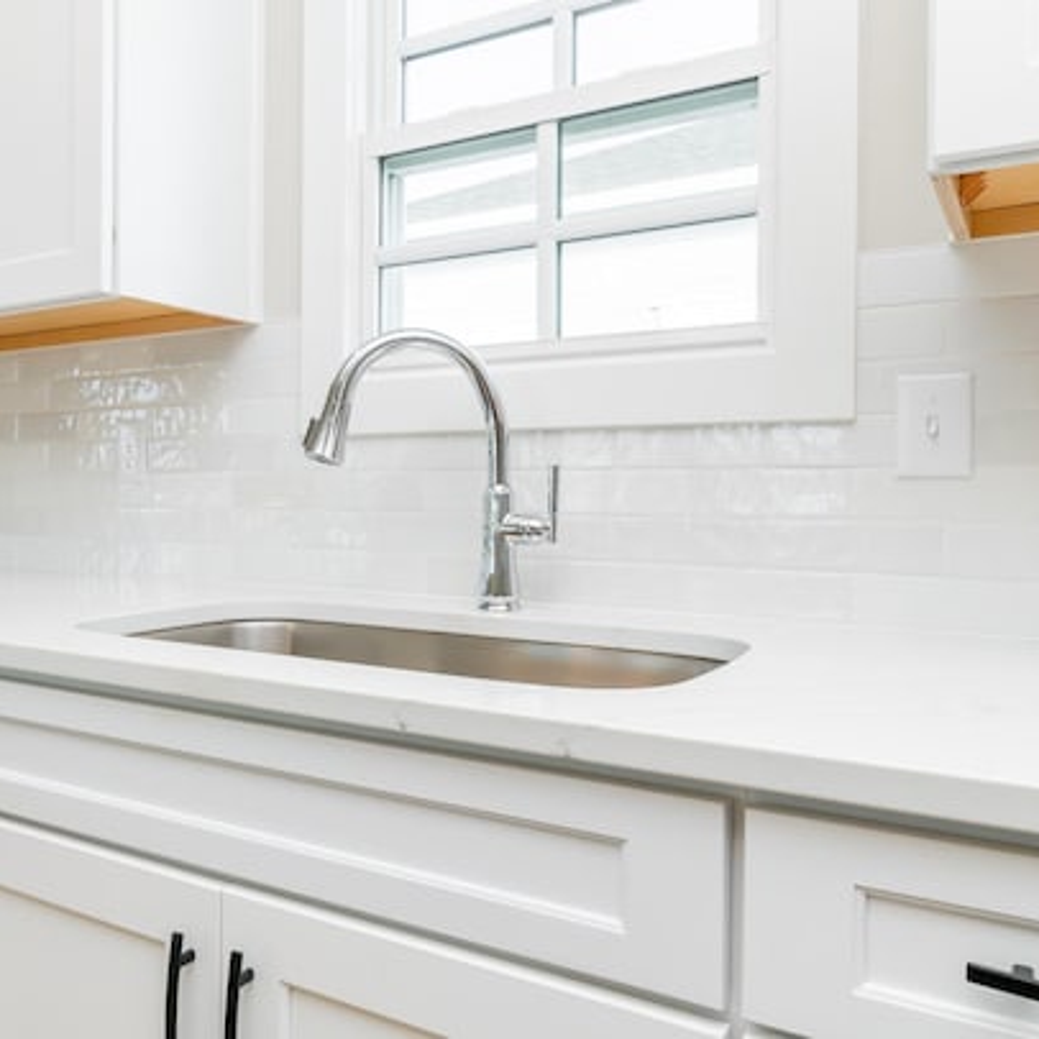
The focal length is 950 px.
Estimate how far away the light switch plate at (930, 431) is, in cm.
112.4
